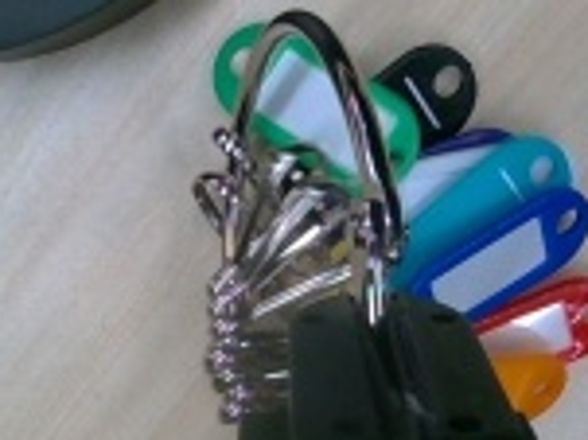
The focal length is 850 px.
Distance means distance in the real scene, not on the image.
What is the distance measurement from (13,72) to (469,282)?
0.108 meters

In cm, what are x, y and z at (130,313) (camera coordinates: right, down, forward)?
(-3.8, 2.2, 19.4)

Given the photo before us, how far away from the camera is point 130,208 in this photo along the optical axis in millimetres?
190

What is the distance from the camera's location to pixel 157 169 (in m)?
0.189

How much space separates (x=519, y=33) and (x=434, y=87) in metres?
0.022

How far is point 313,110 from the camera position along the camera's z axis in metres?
0.179

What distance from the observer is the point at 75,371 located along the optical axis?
19.5cm

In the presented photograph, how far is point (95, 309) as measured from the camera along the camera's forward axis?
0.193m

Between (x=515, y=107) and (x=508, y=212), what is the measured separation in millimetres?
24

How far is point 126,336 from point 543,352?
0.315 ft

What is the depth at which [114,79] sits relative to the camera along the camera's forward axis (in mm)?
186

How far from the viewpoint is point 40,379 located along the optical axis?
0.640 feet

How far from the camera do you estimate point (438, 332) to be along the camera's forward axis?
0.098m

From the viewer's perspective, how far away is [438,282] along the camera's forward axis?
186 millimetres

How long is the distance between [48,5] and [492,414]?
0.141m

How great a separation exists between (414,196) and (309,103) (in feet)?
0.100

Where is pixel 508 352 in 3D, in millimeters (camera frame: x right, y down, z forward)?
(49, 30, 191)

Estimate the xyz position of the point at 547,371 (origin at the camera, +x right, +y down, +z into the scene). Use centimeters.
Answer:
(5.8, 3.5, 19.0)
